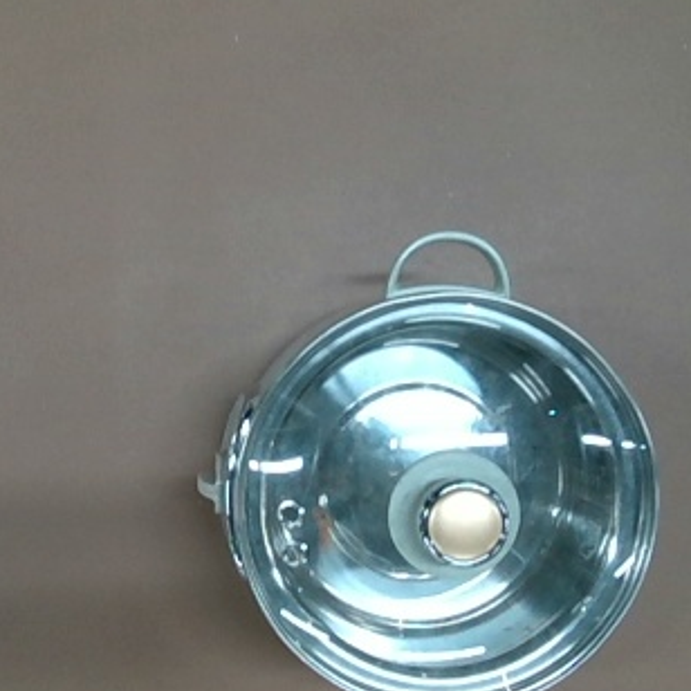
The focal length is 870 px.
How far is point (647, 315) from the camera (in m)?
0.613
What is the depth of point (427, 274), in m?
0.610
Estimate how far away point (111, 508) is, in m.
0.623
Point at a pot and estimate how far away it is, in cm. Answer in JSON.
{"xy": [431, 487], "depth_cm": 44.8}
